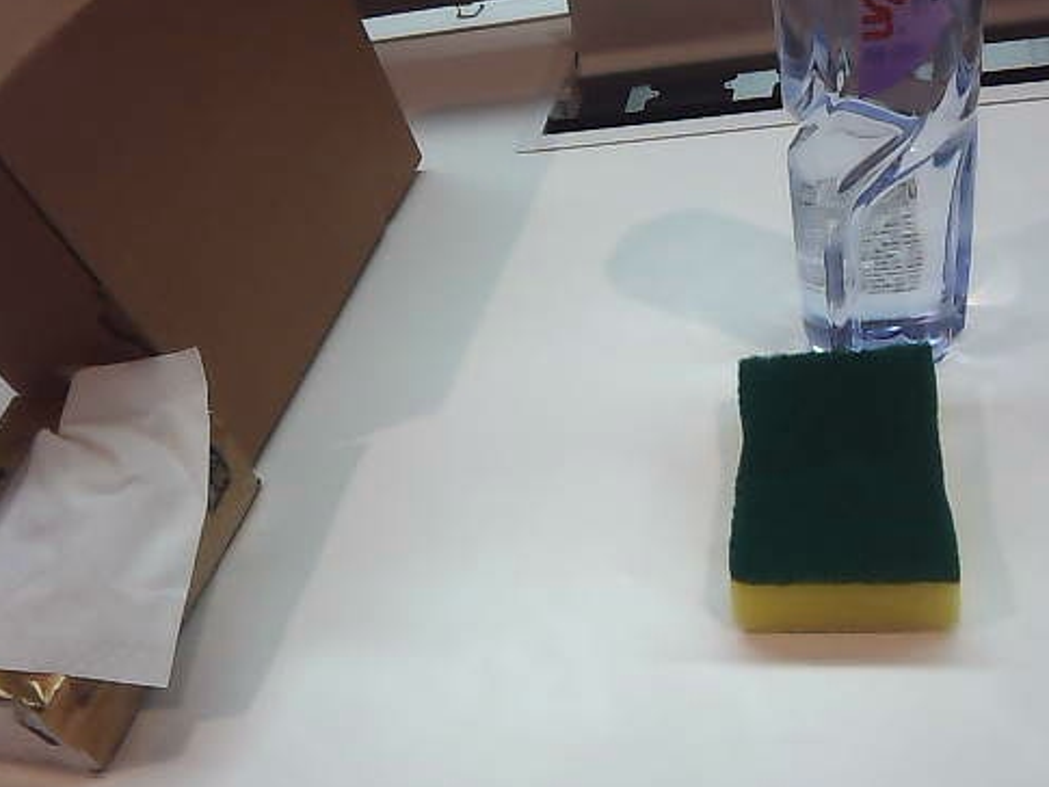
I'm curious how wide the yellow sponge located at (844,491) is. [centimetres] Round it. 7 cm
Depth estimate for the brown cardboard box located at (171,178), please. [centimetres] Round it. 39 cm
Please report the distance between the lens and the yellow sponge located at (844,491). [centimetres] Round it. 32 cm
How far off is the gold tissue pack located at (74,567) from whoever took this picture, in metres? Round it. 0.34 m
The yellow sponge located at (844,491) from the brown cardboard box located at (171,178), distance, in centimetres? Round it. 28 cm
